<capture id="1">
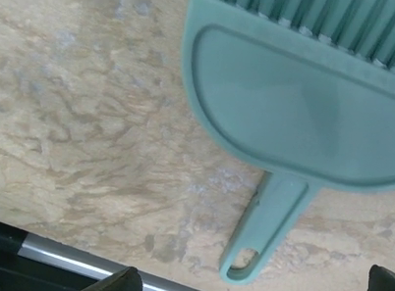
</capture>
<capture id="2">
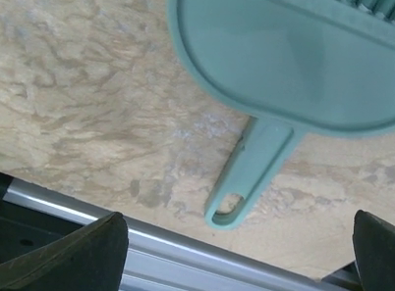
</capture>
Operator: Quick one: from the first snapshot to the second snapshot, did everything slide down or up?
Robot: up
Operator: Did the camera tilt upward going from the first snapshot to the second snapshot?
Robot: no
